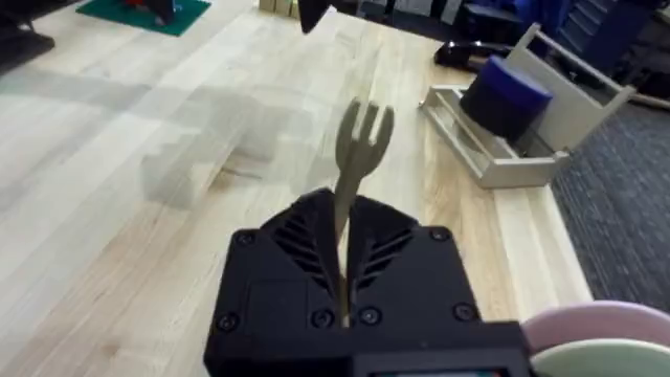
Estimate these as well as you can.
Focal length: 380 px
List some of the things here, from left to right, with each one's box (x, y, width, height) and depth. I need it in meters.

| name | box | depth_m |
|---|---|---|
| beige wooden caddy | [420, 24, 214, 164] | 0.478 |
| pink bowl | [522, 301, 148, 53] | 0.235 |

